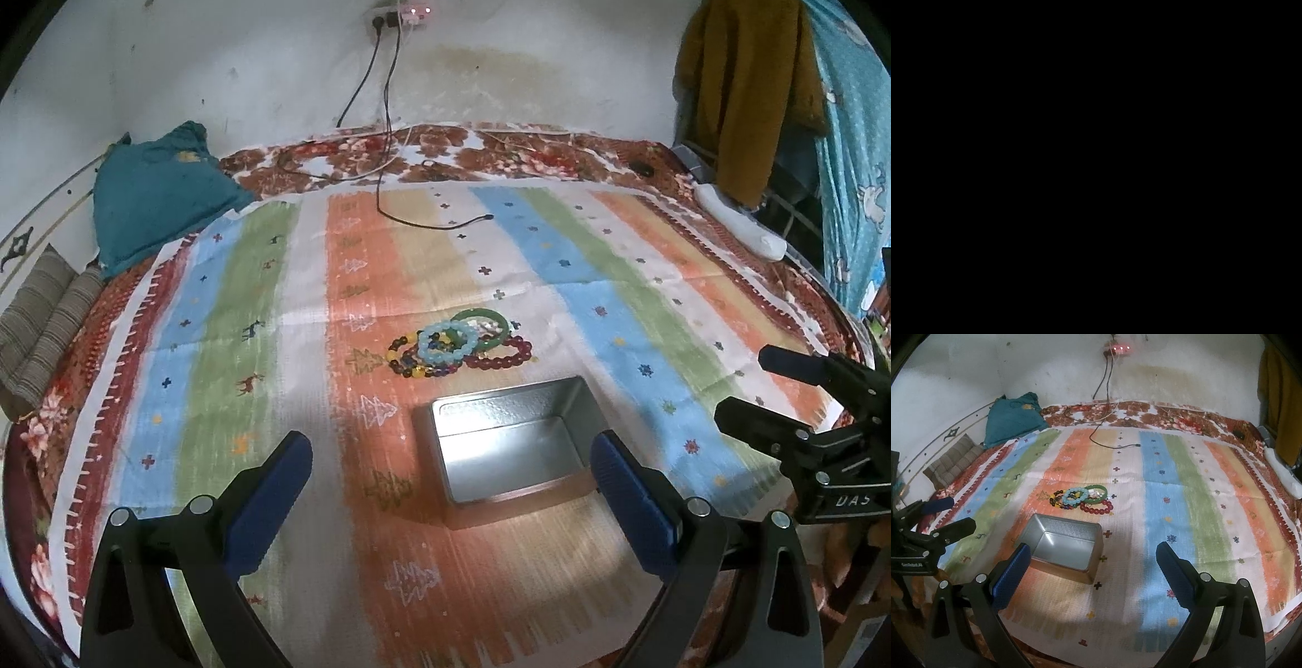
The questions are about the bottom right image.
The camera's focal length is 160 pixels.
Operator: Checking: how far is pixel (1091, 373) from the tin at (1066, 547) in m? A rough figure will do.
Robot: 1.06 meters
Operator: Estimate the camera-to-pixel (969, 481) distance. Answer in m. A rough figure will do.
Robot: 0.53 meters
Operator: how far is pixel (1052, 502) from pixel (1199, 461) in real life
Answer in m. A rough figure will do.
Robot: 0.53 meters
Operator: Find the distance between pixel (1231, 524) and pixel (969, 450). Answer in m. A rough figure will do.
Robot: 1.21 meters
